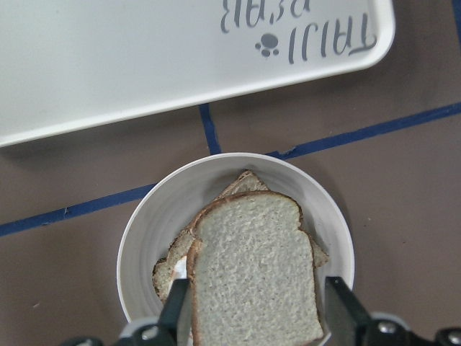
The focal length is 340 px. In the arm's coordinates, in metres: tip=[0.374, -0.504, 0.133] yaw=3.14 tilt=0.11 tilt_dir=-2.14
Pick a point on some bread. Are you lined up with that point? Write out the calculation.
Bread: at (250, 259)
Where the gripper would land: (240, 244)
Error right in the picture: about 0.007 m
Error up in the picture: about -0.012 m
Picture right, in the arm's axes = (cos(yaw), sin(yaw)) = (cos(3.14), sin(3.14)) = (-1.000, 0.002)
Picture up, in the arm's axes = (-sin(yaw), cos(yaw)) = (-0.002, -1.000)
Move = error right * picture right + error up * picture up = 0.007 * (-1.000, 0.002) + (-0.012) * (-0.002, -1.000) = (-0.007, 0.012) m
New position = tip + move = (0.374, -0.504) + (-0.007, 0.012) = (0.367, -0.492) m
Distance to move = sqrt((-0.007)^2 + 0.012^2) = 0.014 m
Lined up (within 0.02 m)? 0.014 < 0.02, so yes
